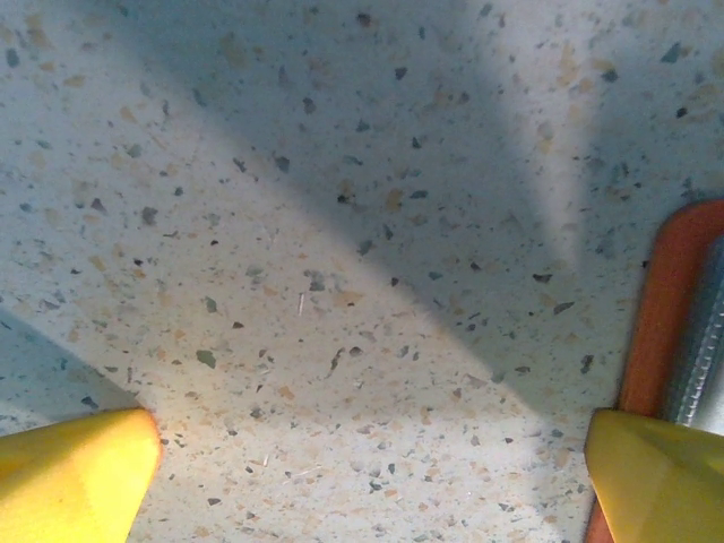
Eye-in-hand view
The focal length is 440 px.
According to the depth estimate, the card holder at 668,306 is 8cm from the camera.
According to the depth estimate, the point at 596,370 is 8cm from the camera.
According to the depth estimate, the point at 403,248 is 7cm from the camera.
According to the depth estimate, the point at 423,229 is 7cm from the camera.
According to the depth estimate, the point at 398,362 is 8cm from the camera.
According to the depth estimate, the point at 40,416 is 9cm from the camera.
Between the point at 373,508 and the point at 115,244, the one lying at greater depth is the point at 373,508.
